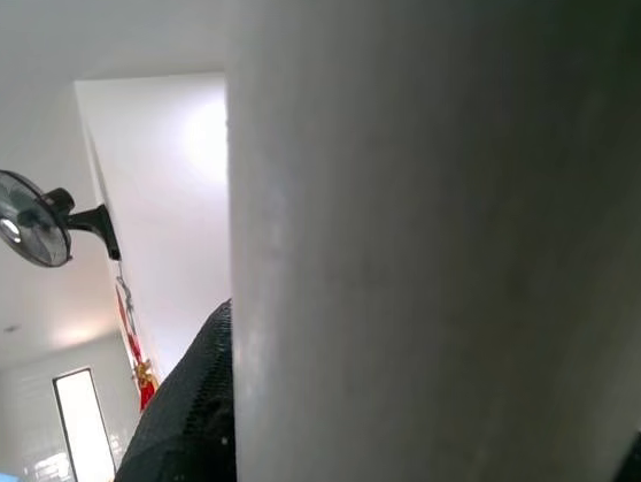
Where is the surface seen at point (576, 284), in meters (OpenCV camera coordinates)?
(0.026, 0.005, 0.048)

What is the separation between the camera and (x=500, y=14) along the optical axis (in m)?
0.04

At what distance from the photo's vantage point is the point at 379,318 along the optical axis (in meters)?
0.05

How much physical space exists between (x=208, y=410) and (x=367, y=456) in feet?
0.07

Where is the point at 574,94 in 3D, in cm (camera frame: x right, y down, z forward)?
(2.4, -1.4, 4.3)

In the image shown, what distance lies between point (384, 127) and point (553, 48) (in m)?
0.02

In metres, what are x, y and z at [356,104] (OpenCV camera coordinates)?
(0.004, -0.014, 0.049)

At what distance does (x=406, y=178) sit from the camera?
0.158 feet

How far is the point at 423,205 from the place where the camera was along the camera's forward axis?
4.8cm

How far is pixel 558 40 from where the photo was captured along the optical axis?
1.72 inches

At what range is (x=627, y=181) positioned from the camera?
0.05m

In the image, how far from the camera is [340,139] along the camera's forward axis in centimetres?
5.0

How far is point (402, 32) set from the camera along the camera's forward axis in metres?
0.05

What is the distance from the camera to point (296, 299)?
0.184ft
